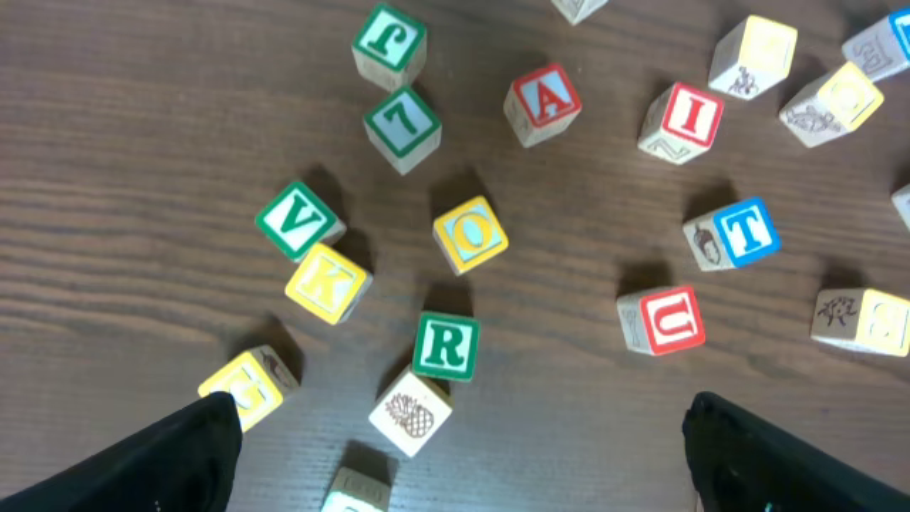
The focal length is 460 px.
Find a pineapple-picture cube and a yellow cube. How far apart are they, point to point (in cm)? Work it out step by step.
Pineapple-picture cube: at (413, 411), depth ≈ 22.2 cm
Yellow cube: at (469, 233), depth ≈ 23.2 cm
Difference in the image plane ≈ 9.0 cm
Depth difference = 23.2 − 22.2 = 1.0 cm
Total distance = √(difference in the image plane² + depth difference²) = √(9.0² + 1.0²) = 9.1 cm
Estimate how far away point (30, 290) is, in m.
0.243
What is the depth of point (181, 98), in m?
0.258
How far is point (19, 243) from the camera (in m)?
0.244
